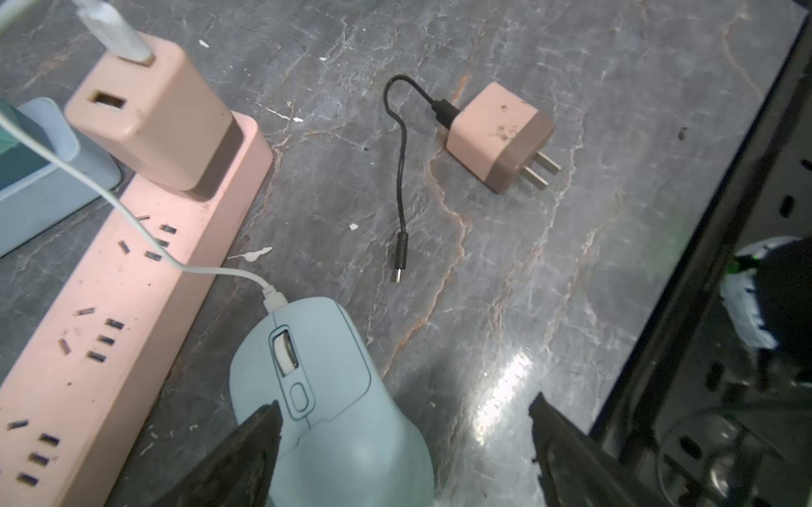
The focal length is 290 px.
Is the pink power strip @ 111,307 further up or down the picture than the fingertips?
up

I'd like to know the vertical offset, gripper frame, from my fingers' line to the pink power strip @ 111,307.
up by 0.015 metres

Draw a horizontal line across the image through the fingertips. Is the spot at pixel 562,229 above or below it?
above

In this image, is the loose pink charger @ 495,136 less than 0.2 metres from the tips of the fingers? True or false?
true

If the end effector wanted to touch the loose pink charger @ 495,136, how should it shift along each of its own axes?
right by 0.049 metres, up by 0.072 metres and forward by 0.101 metres

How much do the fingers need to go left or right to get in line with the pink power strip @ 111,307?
left by 0.125 metres

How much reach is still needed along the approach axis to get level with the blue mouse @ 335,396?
0.015 metres

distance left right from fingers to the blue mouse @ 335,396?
left by 0.027 metres

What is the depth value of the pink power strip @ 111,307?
0.121 metres

